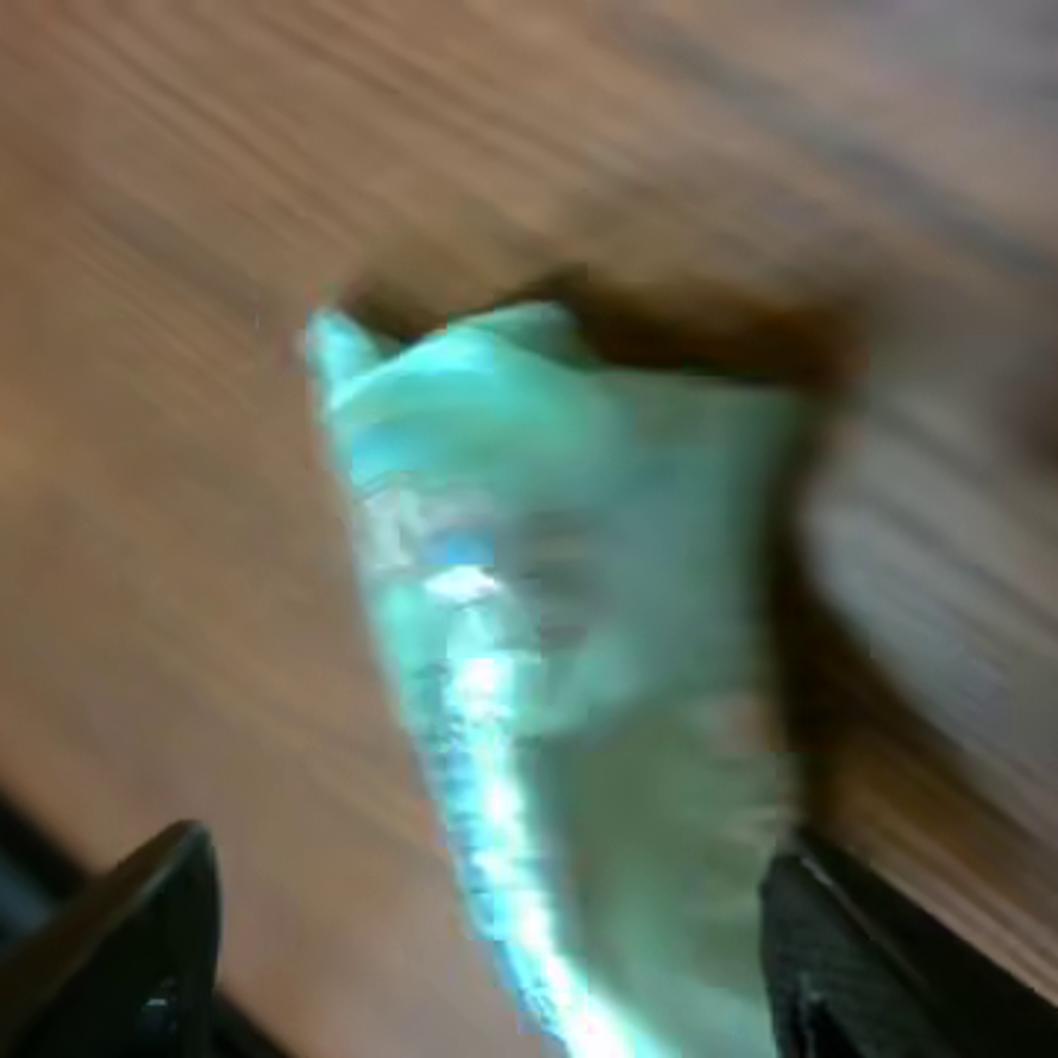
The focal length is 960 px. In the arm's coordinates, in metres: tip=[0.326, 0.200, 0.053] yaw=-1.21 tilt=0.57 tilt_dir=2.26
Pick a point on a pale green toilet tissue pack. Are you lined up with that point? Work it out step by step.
Pale green toilet tissue pack: pixel (556, 474)
Spot straight below the gripper: (603, 707)
Gap right in the picture: about -0.011 m
Gap up in the picture: about 0.024 m
Picture right, in the arm's axes = (cos(yaw), sin(yaw)) = (cos(-1.21), sin(-1.21)) = (0.353, -0.936)
Picture up, in the arm's axes = (-sin(yaw), cos(yaw)) = (0.936, 0.353)
Move = gap right * picture right + gap up * picture up = -0.011 * (0.353, -0.936) + 0.024 * (0.936, 0.353) = (0.019, 0.019) m
Goal = tip + move = (0.326, 0.200) + (0.019, 0.019) = (0.345, 0.219) m
Length of the move = sqrt(0.019^2 + 0.019^2) = 0.027 m
Lined up (within 0.02 m)? 0.027 >= 0.02, so no
